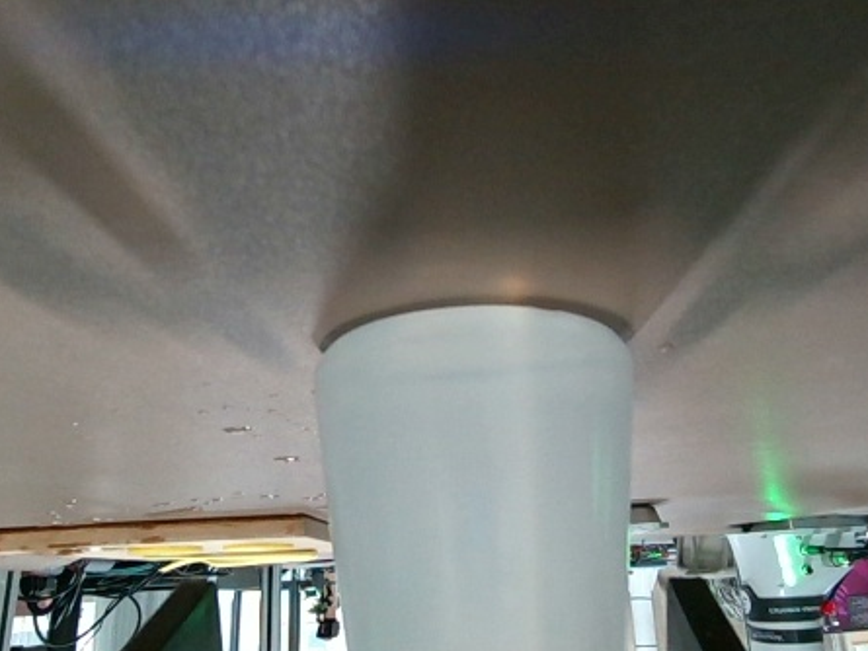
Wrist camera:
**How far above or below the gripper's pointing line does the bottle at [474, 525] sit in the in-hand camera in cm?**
2.3 cm up in the wrist view.

